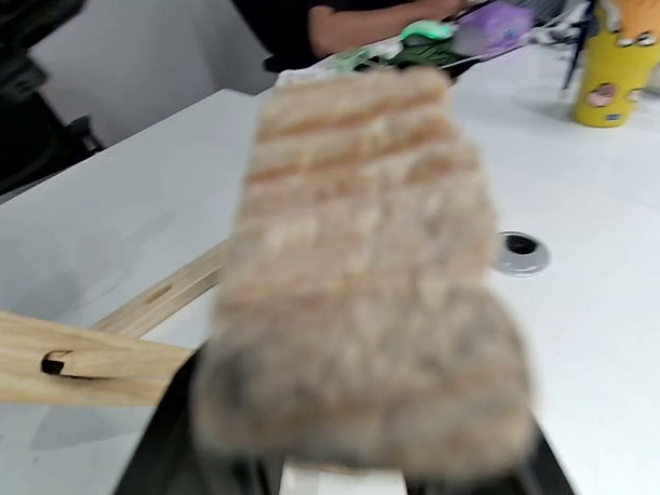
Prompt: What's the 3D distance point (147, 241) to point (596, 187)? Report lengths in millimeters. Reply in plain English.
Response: Point (147, 241) and point (596, 187) sit about 532 millimeters from each other.

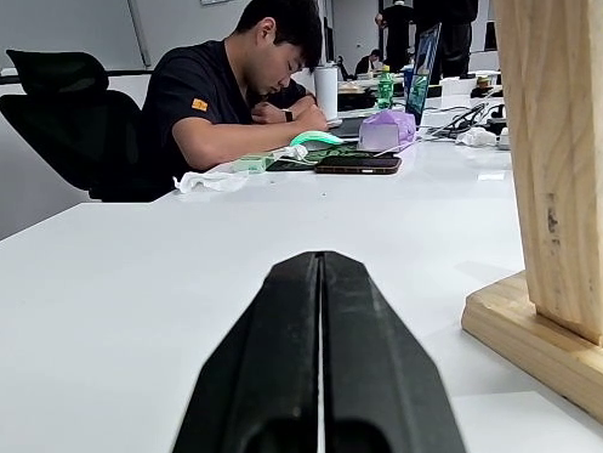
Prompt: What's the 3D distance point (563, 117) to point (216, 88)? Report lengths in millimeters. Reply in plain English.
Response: Point (563, 117) and point (216, 88) sit about 884 millimeters from each other.

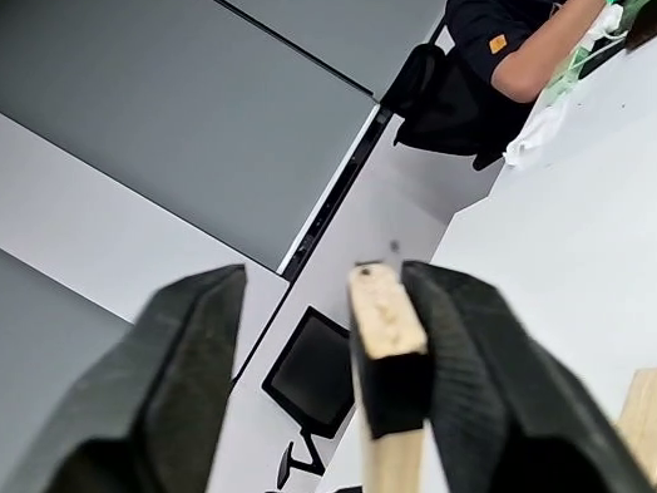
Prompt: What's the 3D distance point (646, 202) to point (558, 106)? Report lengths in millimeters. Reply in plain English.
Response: Point (646, 202) and point (558, 106) sit about 375 millimeters from each other.

